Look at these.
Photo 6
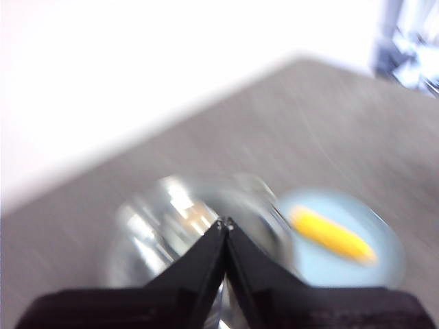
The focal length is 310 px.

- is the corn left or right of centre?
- right
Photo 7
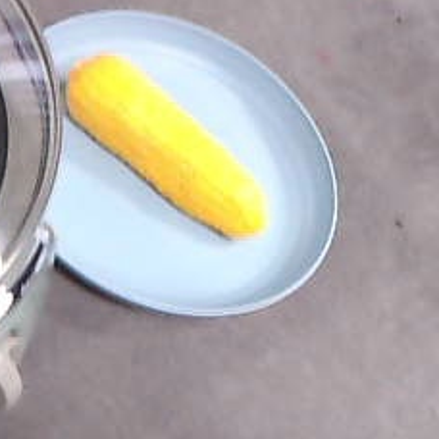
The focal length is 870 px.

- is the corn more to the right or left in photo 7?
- left
